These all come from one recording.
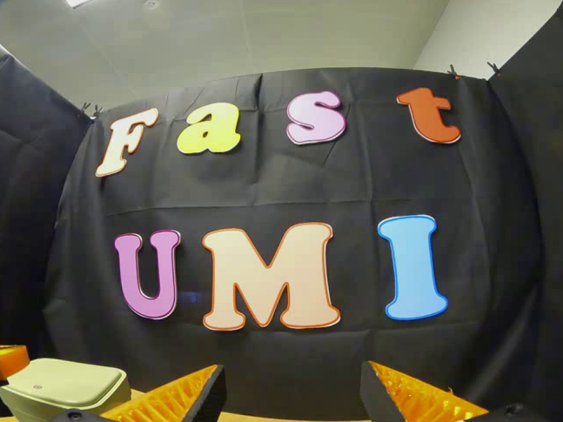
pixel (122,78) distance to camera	222.4cm
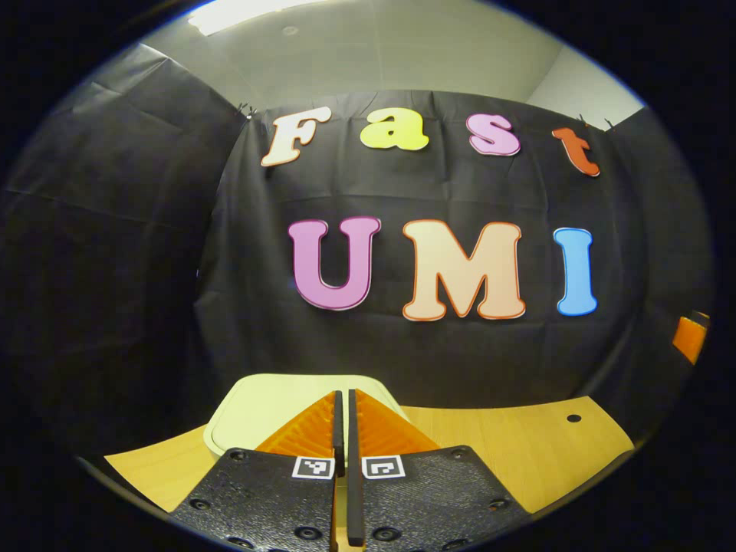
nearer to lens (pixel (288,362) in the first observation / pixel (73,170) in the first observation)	pixel (288,362) in the first observation
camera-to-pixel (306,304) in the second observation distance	74.3cm
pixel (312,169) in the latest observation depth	73.6cm
